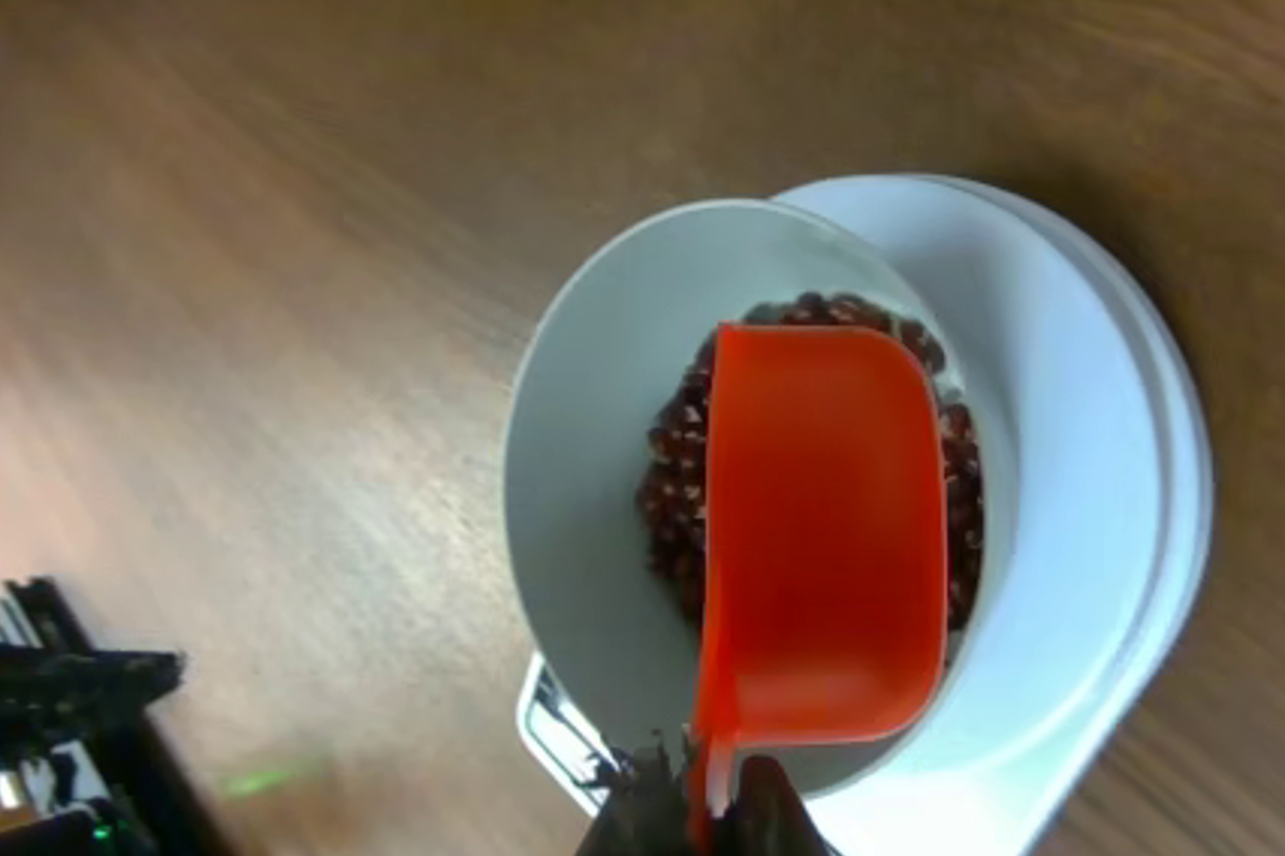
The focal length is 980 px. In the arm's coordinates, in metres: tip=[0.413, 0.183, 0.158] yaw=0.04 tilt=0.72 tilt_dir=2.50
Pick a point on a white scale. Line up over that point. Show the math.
White scale: pixel (933, 827)
Where the gripper would land: (1074, 614)
Offset right in the image ~ -0.036 m
Offset up in the image ~ -0.058 m
Image right, in the arm's axes = (cos(yaw), sin(yaw)) = (cos(0.04), sin(0.04)) = (0.999, 0.040)
Image up, in the arm's axes = (-sin(yaw), cos(yaw)) = (-0.040, 0.999)
Move = offset right * image right + offset up * image up = -0.036 * (0.999, 0.040) + (-0.058) * (-0.040, 0.999) = (-0.034, -0.059) m
Goal = tip + move = (0.413, 0.183) + (-0.034, -0.059) = (0.379, 0.124) m
Length of the move = sqrt((-0.034)**2 + (-0.059)**2) = 0.068 m
Lined up before moving (within 0.02 m)? 0.068 >= 0.02, so no
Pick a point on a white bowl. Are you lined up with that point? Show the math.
White bowl: pixel (713, 260)
Where the gripper would land: (1074, 614)
Offset right in the image ~ -0.069 m
Offset up in the image ~ 0.075 m
Image right, in the arm's axes = (cos(yaw), sin(yaw)) = (cos(0.04), sin(0.04)) = (0.999, 0.040)
Image up, in the arm's axes = (-sin(yaw), cos(yaw)) = (-0.040, 0.999)
Move = offset right * image right + offset up * image up = -0.069 * (0.999, 0.040) + 0.075 * (-0.040, 0.999) = (-0.072, 0.072) m
Goal = tip + move = (0.413, 0.183) + (-0.072, 0.072) = (0.341, 0.255) m
Length of the move = sqrt((-0.072)**2 + 0.072**2) = 0.102 m
Lined up (within 0.02 m)? 0.102 >= 0.02, so no
